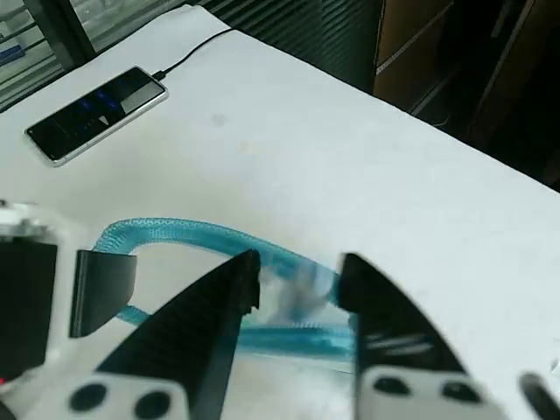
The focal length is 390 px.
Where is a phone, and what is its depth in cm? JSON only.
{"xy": [96, 115], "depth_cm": 47.6}
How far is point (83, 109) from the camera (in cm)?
48.4
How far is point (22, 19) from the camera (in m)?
0.503
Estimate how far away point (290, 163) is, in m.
0.428
